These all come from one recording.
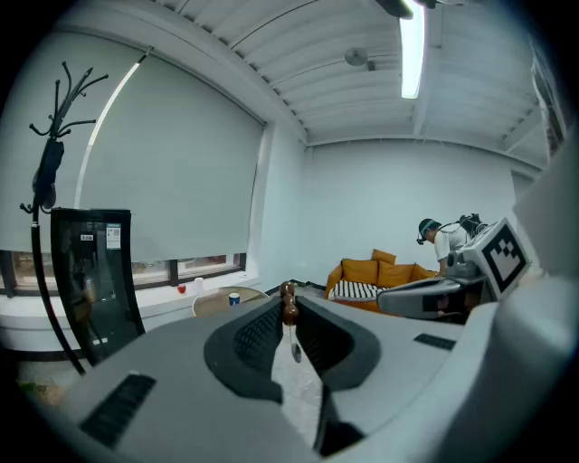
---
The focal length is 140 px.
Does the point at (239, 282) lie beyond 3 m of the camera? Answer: no
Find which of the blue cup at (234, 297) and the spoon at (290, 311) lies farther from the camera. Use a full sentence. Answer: Ranking the blue cup at (234, 297) and the spoon at (290, 311) by depth, the farther comes out as the blue cup.
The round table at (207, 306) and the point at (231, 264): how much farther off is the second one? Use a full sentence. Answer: Compared with the round table at (207, 306), the point at (231, 264) is farther from the lens by 0.926 m.
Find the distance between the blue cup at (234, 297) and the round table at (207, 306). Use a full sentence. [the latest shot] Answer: The Euclidean distance from the blue cup at (234, 297) to the round table at (207, 306) measures 0.303 m.
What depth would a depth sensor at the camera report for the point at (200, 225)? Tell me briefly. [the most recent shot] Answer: The point at (200, 225) is at a depth of 1.168 m.
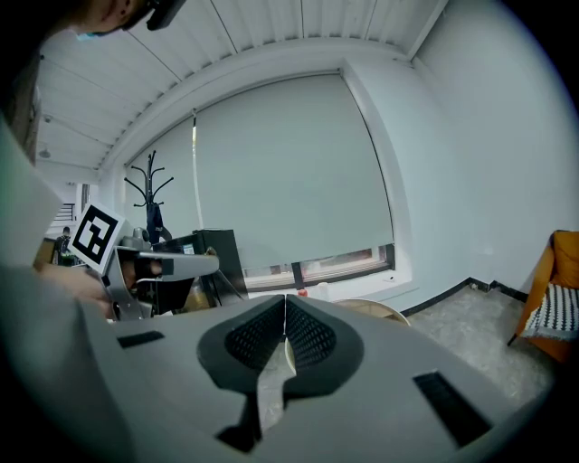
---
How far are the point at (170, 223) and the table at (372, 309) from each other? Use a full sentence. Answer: Measured point to point, the point at (170, 223) and the table at (372, 309) are 1.934 m apart.
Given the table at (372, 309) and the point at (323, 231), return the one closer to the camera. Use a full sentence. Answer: In the comparison between the table at (372, 309) and the point at (323, 231), the closer to the camera is the table at (372, 309).
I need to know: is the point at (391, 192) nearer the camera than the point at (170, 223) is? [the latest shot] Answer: yes
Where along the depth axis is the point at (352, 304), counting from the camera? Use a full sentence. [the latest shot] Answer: The camera is separated from the point at (352, 304) by 0.759 m.
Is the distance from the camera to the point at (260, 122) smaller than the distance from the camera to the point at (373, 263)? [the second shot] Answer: yes
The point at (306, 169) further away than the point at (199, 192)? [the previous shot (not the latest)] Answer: yes
